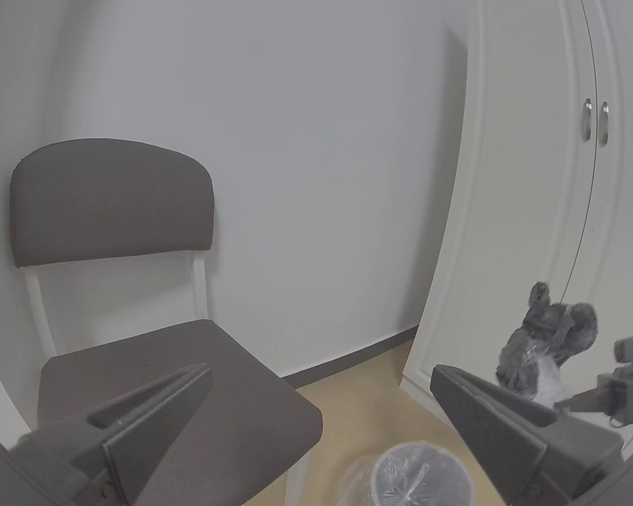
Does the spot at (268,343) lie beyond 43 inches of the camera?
no

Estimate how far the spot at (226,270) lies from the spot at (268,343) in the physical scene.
approximately 11.6 inches

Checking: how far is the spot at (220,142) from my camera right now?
approximately 19.6 inches

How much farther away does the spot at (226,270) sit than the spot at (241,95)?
approximately 4.6 inches

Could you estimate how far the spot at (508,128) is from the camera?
approximately 20.8 inches

